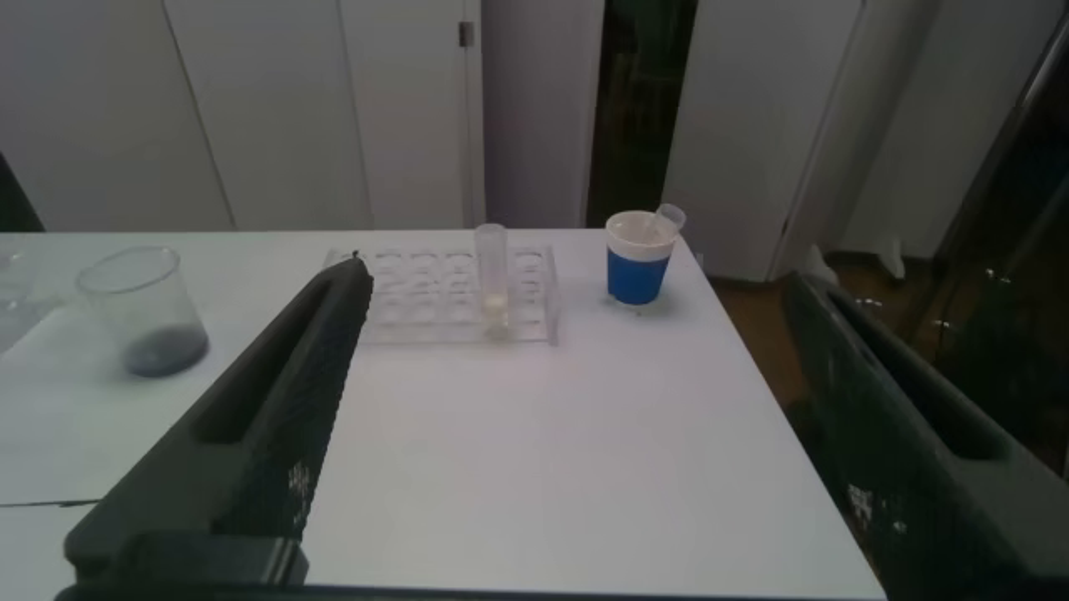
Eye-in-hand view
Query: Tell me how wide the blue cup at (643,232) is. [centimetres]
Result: About 6.4 cm.
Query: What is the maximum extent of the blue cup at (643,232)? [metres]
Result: 0.099 m end to end.
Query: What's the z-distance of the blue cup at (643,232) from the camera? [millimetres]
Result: I'd say 589 mm.
